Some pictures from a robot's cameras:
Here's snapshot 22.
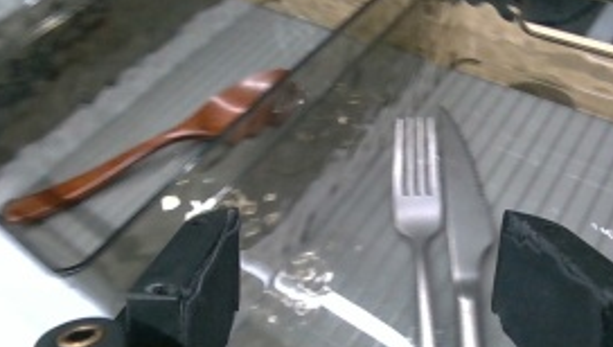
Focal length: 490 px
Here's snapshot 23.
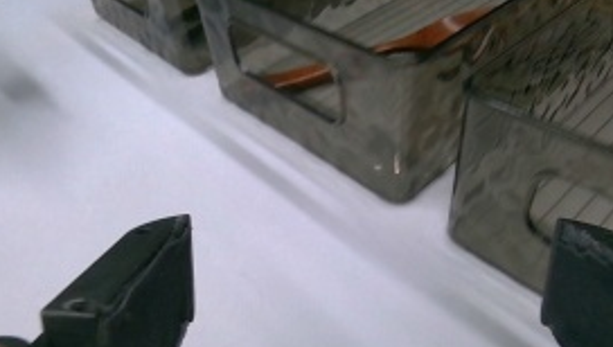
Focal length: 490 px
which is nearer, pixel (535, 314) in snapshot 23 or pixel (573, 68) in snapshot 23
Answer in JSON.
{"value": "pixel (535, 314) in snapshot 23"}
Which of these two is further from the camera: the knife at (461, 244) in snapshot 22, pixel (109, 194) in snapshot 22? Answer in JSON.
{"value": "pixel (109, 194) in snapshot 22"}
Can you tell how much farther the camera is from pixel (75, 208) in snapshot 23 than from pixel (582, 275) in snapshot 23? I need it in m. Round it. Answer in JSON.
{"value_m": 0.17}
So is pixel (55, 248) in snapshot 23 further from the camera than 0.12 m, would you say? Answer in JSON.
{"value": true}
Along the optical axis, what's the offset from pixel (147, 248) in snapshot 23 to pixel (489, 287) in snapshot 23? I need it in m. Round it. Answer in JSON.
{"value_m": 0.11}
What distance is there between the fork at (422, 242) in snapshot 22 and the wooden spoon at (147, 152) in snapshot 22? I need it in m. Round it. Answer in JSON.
{"value_m": 0.17}
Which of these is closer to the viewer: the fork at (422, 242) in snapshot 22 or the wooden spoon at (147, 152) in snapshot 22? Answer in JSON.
{"value": "fork"}
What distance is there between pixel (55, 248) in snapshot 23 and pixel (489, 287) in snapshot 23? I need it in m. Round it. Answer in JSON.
{"value_m": 0.20}
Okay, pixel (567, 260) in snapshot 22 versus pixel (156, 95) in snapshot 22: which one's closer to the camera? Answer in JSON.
{"value": "pixel (567, 260) in snapshot 22"}
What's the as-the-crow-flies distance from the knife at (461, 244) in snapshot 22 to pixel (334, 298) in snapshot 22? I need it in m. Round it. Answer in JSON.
{"value_m": 0.07}
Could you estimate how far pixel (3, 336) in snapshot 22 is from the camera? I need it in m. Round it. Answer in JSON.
{"value_m": 0.24}
